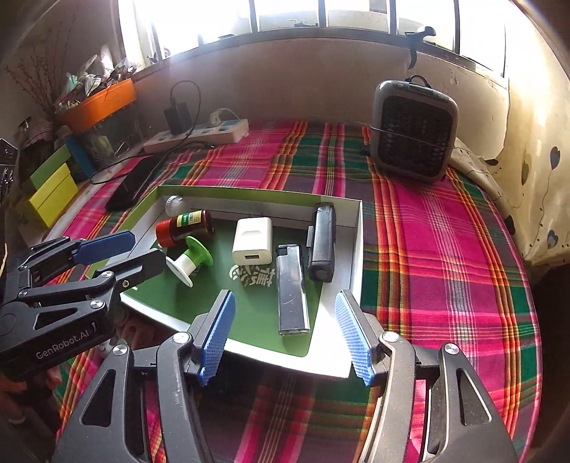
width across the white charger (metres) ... 0.033
